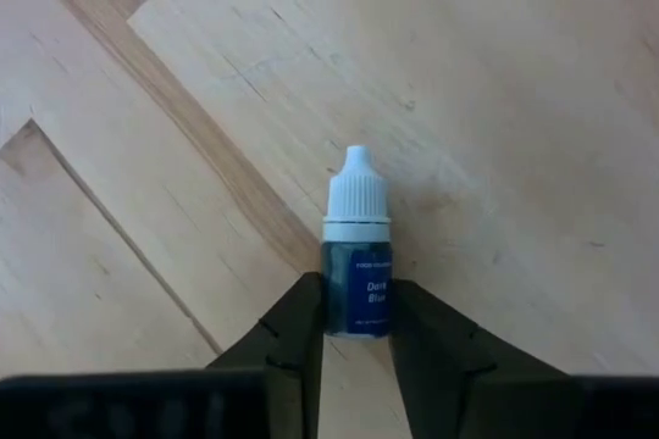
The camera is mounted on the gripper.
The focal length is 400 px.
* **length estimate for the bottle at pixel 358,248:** 4.9 cm
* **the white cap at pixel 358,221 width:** 1.4 cm
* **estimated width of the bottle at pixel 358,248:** 1.7 cm
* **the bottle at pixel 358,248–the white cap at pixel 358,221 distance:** 0.7 cm
